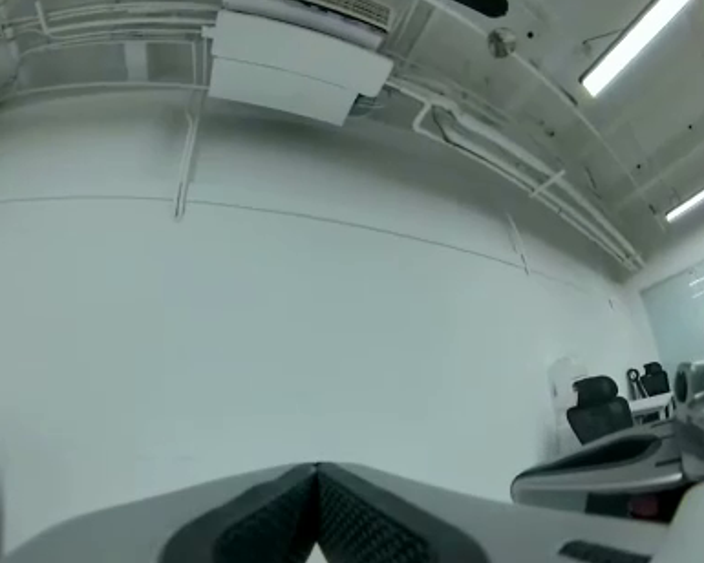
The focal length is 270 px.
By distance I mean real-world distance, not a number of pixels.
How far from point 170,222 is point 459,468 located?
5.740 ft

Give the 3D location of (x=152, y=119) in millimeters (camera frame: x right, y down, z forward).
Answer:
(-1118, -1014, 1306)

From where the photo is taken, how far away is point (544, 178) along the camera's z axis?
205.3cm

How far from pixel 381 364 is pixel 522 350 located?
3.662 ft

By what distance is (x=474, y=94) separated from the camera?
1.830m

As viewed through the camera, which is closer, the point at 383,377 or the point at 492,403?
the point at 383,377

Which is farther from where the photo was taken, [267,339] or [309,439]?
[267,339]

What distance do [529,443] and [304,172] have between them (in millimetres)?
2062

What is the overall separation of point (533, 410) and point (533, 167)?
68.11 inches

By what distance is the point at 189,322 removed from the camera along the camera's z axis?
90.8 cm

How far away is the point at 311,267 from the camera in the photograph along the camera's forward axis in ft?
4.115

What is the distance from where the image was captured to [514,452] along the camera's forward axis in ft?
4.211

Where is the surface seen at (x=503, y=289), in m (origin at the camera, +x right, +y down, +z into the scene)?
(1.058, 0.032, 1.855)

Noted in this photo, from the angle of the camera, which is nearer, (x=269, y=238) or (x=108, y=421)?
(x=108, y=421)

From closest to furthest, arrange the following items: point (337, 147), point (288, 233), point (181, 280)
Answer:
point (181, 280), point (288, 233), point (337, 147)

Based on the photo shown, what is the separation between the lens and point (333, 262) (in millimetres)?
1322

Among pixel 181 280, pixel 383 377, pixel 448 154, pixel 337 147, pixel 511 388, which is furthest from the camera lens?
pixel 448 154

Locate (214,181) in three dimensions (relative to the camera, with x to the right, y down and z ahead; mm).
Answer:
(-665, -521, 1270)

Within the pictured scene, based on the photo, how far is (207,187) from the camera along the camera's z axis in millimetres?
1230

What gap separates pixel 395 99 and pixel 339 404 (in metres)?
2.093

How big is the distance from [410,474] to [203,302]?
111.2 centimetres

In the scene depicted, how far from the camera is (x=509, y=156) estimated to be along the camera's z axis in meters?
1.885

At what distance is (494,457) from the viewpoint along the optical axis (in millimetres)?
1208
